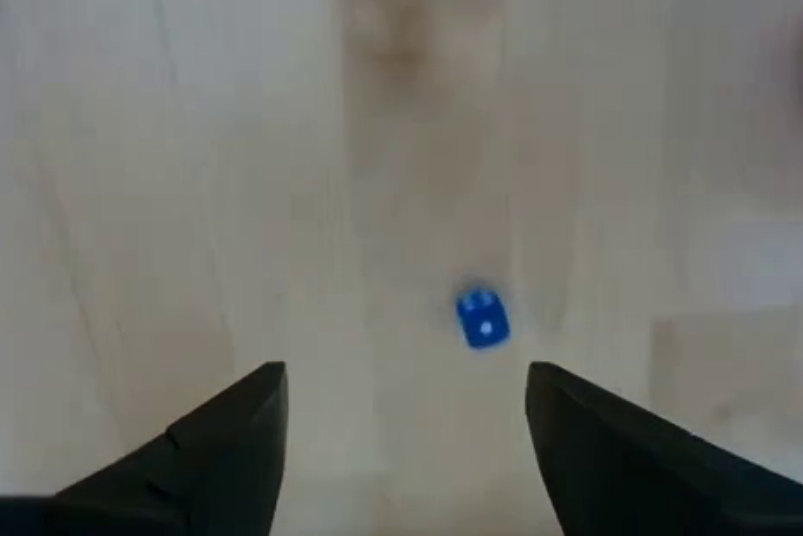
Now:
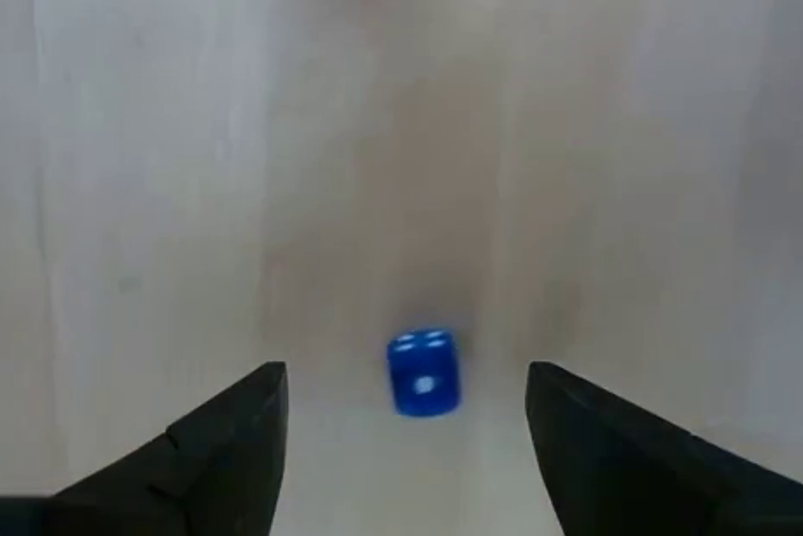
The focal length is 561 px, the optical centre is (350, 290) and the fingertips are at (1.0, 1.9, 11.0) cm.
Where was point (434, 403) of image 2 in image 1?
[493, 338]
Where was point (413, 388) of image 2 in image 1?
[480, 330]
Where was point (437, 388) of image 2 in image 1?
[495, 329]
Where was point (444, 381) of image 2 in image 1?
[499, 324]
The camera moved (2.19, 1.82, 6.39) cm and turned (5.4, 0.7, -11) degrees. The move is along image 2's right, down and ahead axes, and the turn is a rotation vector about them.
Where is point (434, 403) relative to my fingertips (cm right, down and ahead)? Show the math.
Same point in image 1: (493, 338)
Lens distortion: small
With the camera's turn undone = (493, 338) rotated by (-5.4, -0.7, 11) degrees = (471, 418)
Parallax in x = 471 - 434 = 37 px
Pixels from centre = 471 - 350 = 121 px
Depth = (focal length * move right - pixels from centre * move ahead) / parallax = (561 * 2.19 - 121 * 6.39) / 37 = (1228.59 - 773.19) / 37 = 455.4 / 37 = 12.3 cm
Right of the camera = (x - centre x) * depth / focal length = (434 - 350) * 12.3 / 561 = 1.8 cm
Down from the camera = (y - centre y) * depth / focal length = (403 - 290) * 12.3 / 561 = 2.5 cm
Offset = (right, down, depth) - fingertips = (1.8, 2.5, 12.3) - (1.0, 1.9, 11.0) = (0.8, 0.6, 1.3) cm
Between the fingers? maybe
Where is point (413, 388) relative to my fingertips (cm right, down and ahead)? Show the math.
Same point in image 1: (480, 330)
Lens distortion: small
With the camera's turn undone = (480, 330) rotated by (-5.4, -0.7, 11) degrees = (459, 407)
Parallax in x = 459 - 413 = 46 px
Pixels from centre = 459 - 350 = 109 px
Depth = (focal length * move right - pixels from centre * move ahead) / parallax = (561 * 2.19 - 109 * 6.39) / 46 = (1228.59 - 696.51) / 46 = 532.08 / 46 = 11.6 cm
Right of the camera = (x - centre x) * depth / focal length = (413 - 350) * 11.6 / 561 = 1.3 cm
Down from the camera = (y - centre y) * depth / focal length = (388 - 290) * 11.6 / 561 = 2.0 cm
Offset = (right, down, depth) - fingertips = (1.3, 2.0, 11.6) - (1.0, 1.9, 11.0) = (0.3, 0.1, 0.6) cm
Between the fingers? maybe
